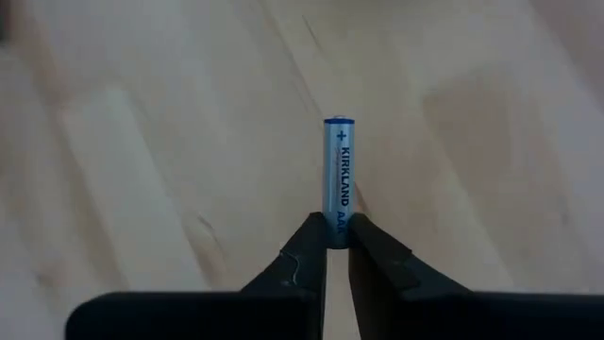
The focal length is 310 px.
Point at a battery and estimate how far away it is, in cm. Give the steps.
Location: (338, 142)
Opposite edges: (337, 248), (339, 116)
Apparent span = sqrt((339 - 337)**2 + (248 - 116)**2) = 132 px
Physical span ~ 4.4 cm
Depth = focal length * physical span / apparent span = 310 * 4.4 / 132 = 10.3 cm
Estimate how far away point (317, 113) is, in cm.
15.7
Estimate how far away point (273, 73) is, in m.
0.16
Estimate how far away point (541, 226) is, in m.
0.14
